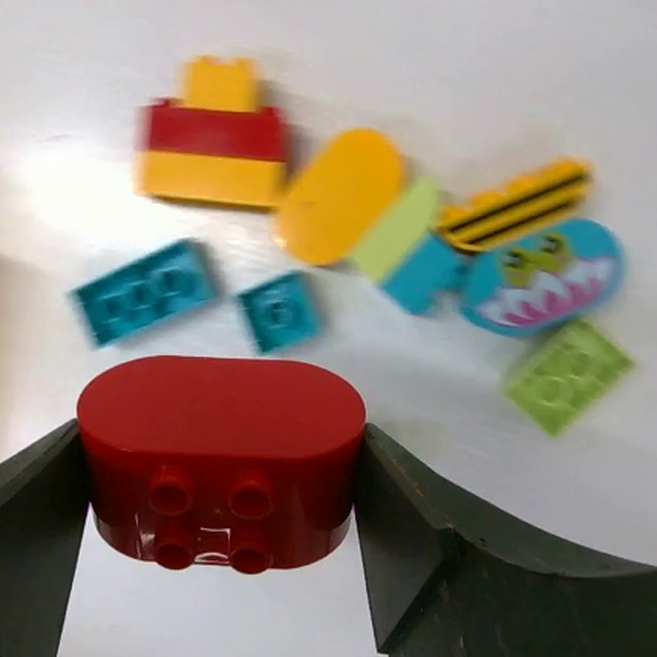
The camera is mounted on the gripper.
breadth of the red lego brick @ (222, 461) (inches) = 2.2
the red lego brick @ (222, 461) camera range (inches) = 4.7
